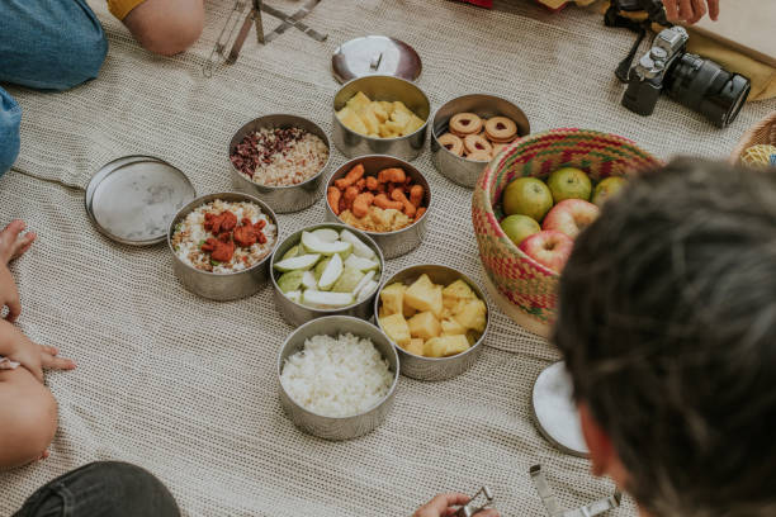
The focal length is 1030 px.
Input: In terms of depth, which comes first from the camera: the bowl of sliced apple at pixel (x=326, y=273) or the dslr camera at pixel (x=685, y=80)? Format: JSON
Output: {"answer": "bowl of sliced apple"}
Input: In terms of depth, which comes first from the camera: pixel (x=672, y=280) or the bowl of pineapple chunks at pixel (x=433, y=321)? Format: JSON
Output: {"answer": "pixel (x=672, y=280)"}
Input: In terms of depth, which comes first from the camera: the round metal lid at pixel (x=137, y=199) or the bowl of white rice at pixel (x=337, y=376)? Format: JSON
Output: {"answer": "bowl of white rice"}
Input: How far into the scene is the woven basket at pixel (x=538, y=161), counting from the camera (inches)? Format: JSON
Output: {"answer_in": 50.0}
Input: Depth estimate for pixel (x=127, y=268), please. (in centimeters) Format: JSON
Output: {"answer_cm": 128.0}
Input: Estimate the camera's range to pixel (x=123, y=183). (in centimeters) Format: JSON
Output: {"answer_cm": 134.5}
